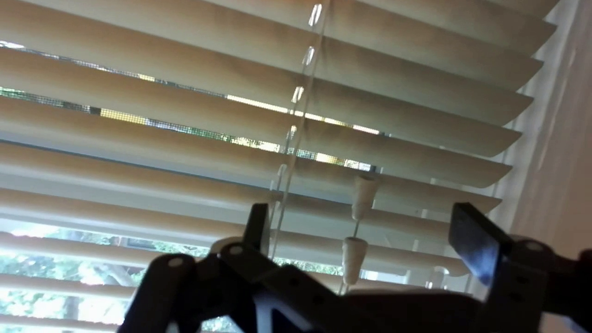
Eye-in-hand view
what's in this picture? a black gripper in front of a window with pale slatted blinds, with hanging cords and some greenery showing through the gaps.
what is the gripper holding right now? it doesn't look like it's holding anything.
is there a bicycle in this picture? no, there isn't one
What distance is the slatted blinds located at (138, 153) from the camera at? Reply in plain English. Estimated at 166 millimetres.
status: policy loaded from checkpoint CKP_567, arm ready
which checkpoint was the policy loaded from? it was loaded from checkpoint CKP_567.
